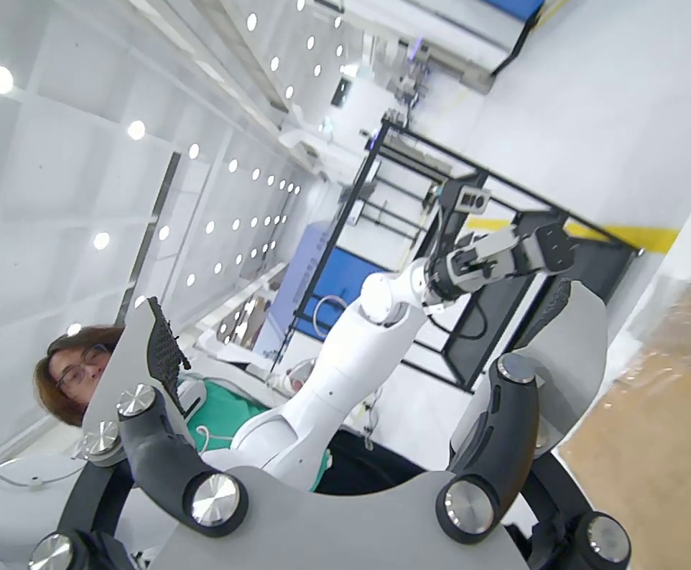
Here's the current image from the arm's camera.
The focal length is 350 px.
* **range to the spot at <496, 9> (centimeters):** 336.1
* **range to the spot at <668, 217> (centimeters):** 114.5
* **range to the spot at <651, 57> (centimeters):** 148.2
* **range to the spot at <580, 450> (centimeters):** 22.9
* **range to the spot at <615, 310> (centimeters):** 121.8
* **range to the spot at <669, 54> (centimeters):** 136.5
